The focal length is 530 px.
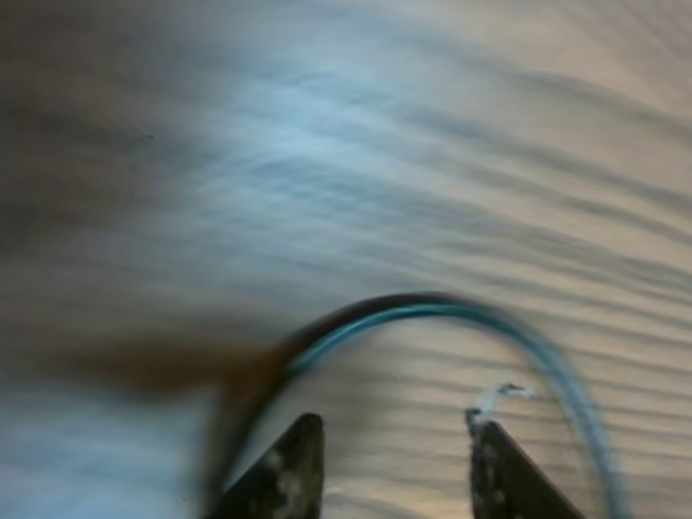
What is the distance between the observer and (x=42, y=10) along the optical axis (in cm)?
8.7

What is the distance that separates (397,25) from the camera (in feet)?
0.344

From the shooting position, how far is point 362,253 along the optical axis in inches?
4.45

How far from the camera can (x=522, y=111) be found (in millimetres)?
118

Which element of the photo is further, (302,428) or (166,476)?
(166,476)

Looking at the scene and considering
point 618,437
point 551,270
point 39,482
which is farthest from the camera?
point 618,437

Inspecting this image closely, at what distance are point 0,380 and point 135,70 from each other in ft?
0.189

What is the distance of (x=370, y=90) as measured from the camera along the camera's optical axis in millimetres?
106

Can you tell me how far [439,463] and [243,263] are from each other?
0.072 metres

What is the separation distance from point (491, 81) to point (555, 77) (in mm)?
18

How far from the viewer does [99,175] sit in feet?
0.310

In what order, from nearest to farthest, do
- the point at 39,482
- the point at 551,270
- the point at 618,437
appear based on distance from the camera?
the point at 39,482 < the point at 551,270 < the point at 618,437

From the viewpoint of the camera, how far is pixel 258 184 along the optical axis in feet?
0.338

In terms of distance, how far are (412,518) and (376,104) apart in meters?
0.101

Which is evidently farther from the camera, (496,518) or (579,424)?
(579,424)

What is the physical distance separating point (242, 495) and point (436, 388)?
0.070 m

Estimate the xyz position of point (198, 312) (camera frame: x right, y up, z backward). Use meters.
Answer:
(-0.028, -0.010, -0.105)

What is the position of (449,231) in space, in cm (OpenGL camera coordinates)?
(2.4, 0.6, -11.9)

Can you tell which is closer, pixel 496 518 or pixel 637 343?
pixel 496 518

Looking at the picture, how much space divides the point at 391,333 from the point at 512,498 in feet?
0.193

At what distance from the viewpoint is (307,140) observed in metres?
0.104

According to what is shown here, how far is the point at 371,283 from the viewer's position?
0.115 metres

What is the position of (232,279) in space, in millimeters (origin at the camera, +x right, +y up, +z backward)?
(-22, -4, -105)
